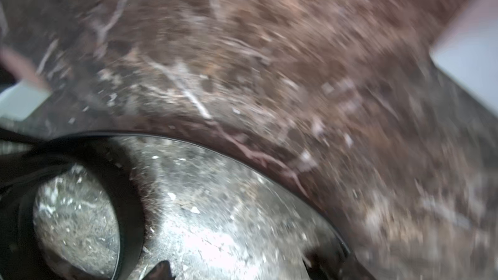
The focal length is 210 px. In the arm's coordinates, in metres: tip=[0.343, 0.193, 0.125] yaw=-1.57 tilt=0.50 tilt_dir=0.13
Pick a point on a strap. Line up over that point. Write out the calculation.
Strap: at (131, 213)
Going straight down, the gripper lands at: (264, 208)
Offset right in the image ≈ -0.130 m
Offset up in the image ≈ -0.007 m
Image right, in the arm's axes = (cos(yaw), sin(yaw)) = (cos(-1.57), sin(-1.57)) = (0.001, -1.000)
Image up, in the arm's axes = (-sin(yaw), cos(yaw)) = (1.000, 0.001)
Move = offset right * image right + offset up * image up = -0.130 * (0.001, -1.000) + (-0.007) * (1.000, 0.001) = (-0.007, 0.130) m
Target = tip + move = (0.343, 0.193) + (-0.007, 0.130) = (0.336, 0.323) m
Length of the move = sqrt((-0.007)^2 + 0.130^2) = 0.130 m
Already lined up (within 0.02 m)? 0.130 >= 0.02, so no
